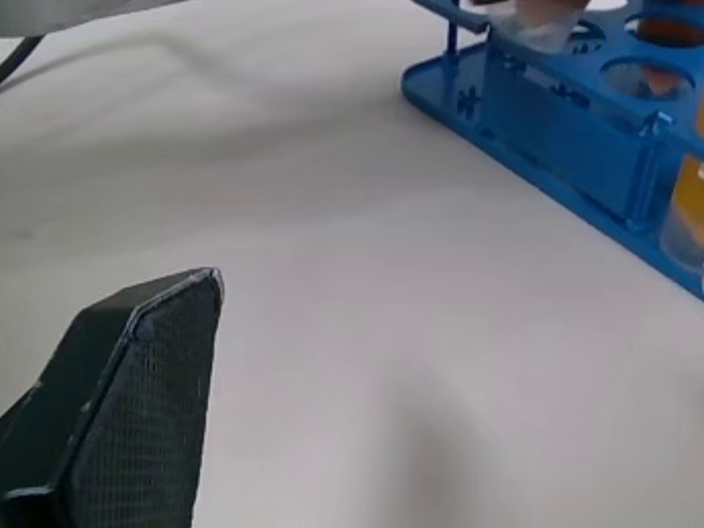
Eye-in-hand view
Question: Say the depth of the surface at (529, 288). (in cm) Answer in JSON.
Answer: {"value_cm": 22.1}

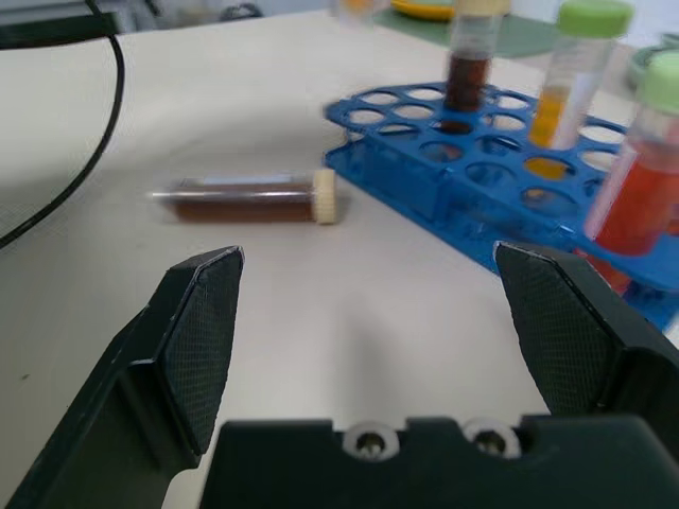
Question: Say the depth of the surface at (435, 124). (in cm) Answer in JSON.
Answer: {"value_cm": 27.9}

